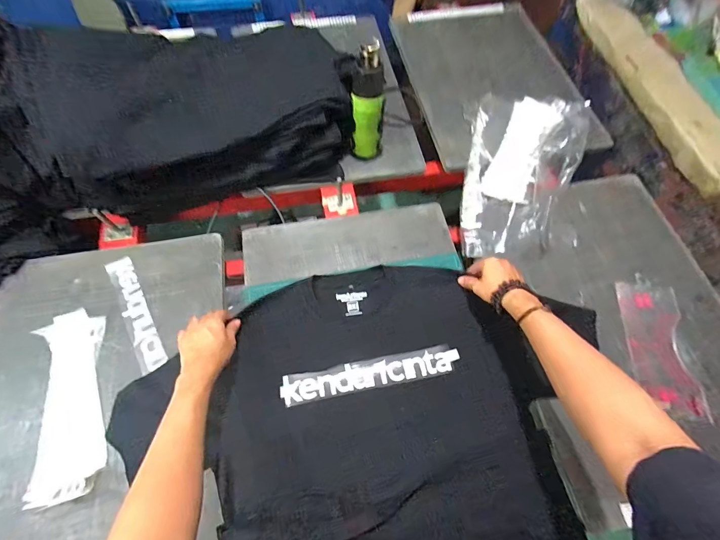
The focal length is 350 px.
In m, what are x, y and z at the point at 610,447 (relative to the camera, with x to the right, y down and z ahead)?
(0.269, 0.191, 0.381)

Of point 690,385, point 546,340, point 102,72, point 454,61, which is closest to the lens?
point 546,340

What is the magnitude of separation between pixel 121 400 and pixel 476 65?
124.3 cm

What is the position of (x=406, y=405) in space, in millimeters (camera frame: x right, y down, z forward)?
(82, 240, 627)

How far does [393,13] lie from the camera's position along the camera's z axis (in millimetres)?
1679

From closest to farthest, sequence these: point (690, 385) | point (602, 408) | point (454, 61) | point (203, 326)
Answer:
point (602, 408) < point (203, 326) < point (690, 385) < point (454, 61)

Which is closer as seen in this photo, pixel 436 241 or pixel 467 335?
pixel 467 335

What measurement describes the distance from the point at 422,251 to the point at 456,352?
0.22 m

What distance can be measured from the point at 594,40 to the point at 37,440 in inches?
89.11

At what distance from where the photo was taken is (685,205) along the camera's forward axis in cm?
121.2

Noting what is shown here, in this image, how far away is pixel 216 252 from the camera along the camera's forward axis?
757mm

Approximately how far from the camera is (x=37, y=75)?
66.5 cm

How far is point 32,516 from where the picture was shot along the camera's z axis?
536 mm

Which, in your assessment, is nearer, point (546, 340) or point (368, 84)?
point (546, 340)

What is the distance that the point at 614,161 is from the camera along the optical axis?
144.1 centimetres

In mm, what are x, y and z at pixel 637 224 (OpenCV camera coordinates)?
(622, -103, 793)

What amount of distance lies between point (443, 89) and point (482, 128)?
0.20 meters

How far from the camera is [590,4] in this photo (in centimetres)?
160.0

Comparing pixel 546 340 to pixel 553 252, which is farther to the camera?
pixel 553 252

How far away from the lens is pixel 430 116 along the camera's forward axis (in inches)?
37.98

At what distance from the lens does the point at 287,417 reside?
1.997 feet

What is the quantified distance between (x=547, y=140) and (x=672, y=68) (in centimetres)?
95.1

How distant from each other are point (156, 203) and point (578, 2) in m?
2.05
